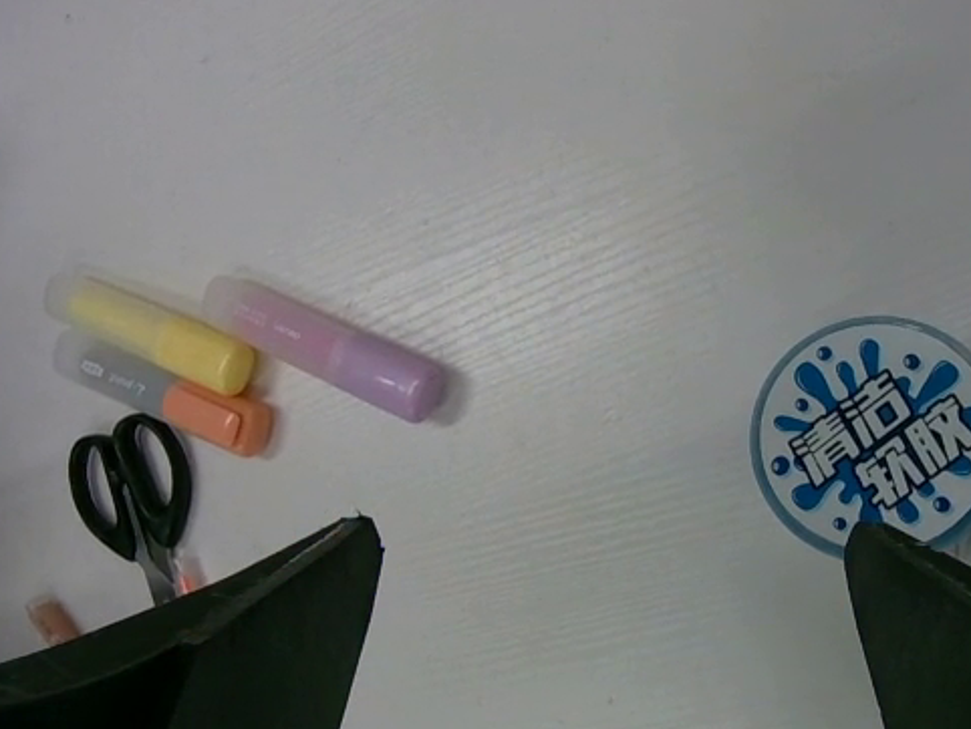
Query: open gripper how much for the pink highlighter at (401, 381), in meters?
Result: 0.024 m
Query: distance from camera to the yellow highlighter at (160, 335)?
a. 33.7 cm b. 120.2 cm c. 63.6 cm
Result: a
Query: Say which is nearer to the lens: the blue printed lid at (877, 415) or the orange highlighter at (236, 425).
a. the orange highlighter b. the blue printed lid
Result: b
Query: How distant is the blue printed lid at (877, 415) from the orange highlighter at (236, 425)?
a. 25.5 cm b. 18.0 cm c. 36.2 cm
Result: a
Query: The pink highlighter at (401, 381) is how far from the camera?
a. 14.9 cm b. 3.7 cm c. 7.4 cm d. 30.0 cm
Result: d
